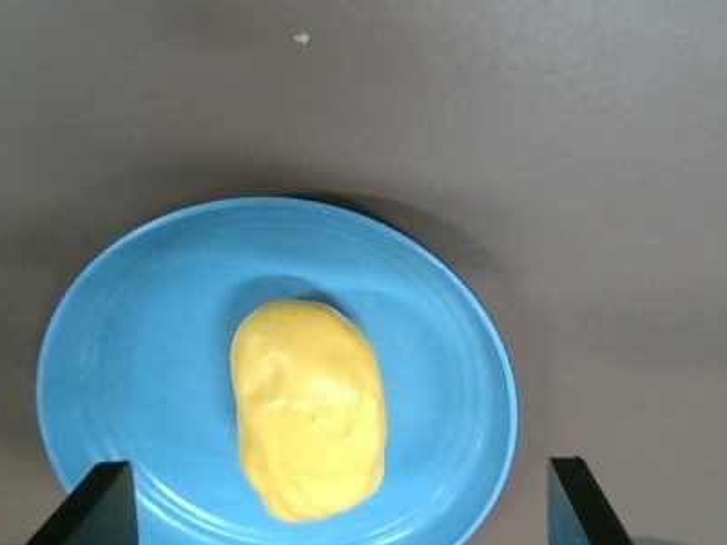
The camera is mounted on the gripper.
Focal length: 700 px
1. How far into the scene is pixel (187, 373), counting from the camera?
roughly 0.313 meters
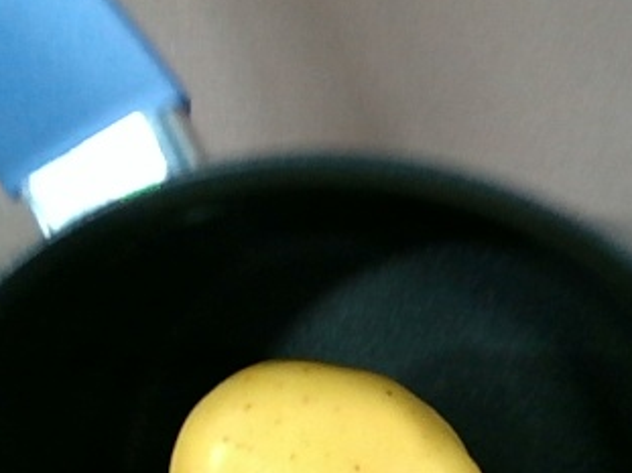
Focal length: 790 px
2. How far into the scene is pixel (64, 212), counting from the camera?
roughly 0.150 meters
